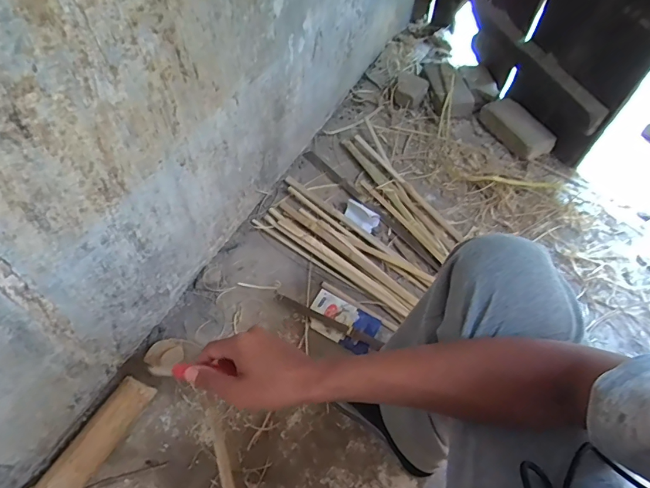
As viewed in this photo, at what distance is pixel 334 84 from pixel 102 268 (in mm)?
810

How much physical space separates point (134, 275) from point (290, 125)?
522 mm

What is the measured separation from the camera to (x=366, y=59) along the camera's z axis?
135.7 cm

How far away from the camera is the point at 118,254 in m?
0.67

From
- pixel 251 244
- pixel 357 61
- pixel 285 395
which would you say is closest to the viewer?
pixel 285 395

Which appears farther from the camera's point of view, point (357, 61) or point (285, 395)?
point (357, 61)

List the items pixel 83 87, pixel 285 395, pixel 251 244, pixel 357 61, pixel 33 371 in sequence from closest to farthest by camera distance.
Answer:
pixel 285 395 → pixel 83 87 → pixel 33 371 → pixel 251 244 → pixel 357 61

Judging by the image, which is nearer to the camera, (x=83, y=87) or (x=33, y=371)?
(x=83, y=87)

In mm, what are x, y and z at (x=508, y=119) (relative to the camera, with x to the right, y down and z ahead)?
(524, -355, 1194)

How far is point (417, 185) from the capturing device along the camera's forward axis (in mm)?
1094

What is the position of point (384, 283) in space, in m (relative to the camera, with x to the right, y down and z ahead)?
(0.130, 0.085, 0.912)

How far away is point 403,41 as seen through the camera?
1468mm

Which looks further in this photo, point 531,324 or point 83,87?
point 83,87

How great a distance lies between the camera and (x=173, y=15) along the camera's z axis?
569 millimetres

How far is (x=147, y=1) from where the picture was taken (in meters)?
0.53

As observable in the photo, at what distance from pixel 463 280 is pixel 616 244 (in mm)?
809

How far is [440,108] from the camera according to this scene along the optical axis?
1231 millimetres

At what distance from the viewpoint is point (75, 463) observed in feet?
2.22

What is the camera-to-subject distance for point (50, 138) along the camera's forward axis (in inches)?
19.22

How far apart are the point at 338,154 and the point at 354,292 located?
1.431ft

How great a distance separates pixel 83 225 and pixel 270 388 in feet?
1.24

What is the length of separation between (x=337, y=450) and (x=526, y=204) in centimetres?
74.9

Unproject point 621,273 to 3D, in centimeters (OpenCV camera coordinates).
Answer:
(68.8, 6.9, 97.2)
